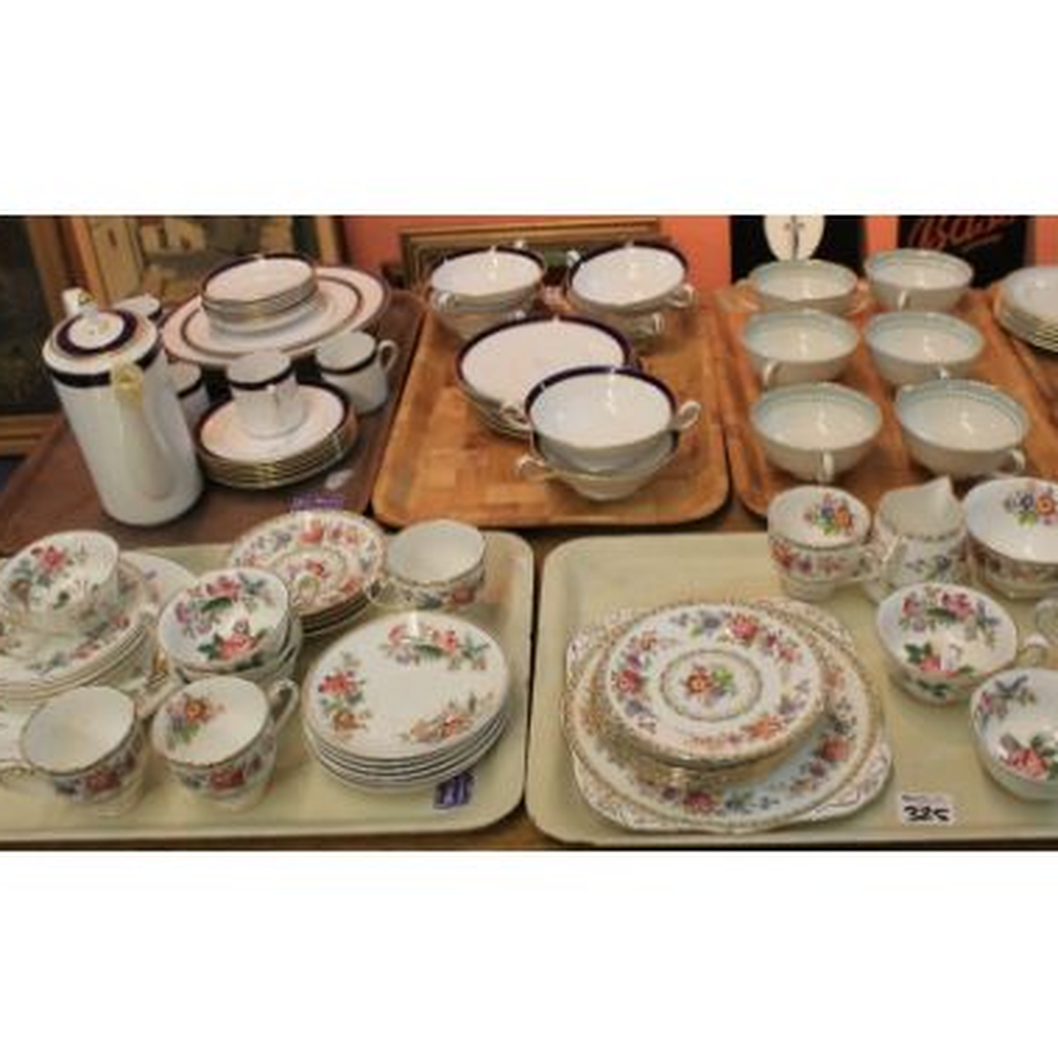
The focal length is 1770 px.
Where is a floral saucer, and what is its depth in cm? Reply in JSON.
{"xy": [406, 688], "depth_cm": 132.9}
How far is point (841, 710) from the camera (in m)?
1.302
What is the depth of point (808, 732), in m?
1.254
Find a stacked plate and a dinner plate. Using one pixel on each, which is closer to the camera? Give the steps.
Stacked plate: at (721, 718), depth ≈ 128.6 cm
Dinner plate: at (291, 336), depth ≈ 173.2 cm
Compare the depths: 128.6 < 173.2
Closer to the camera: stacked plate
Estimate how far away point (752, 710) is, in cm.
129.0
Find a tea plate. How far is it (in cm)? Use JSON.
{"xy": [713, 685], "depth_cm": 131.1}
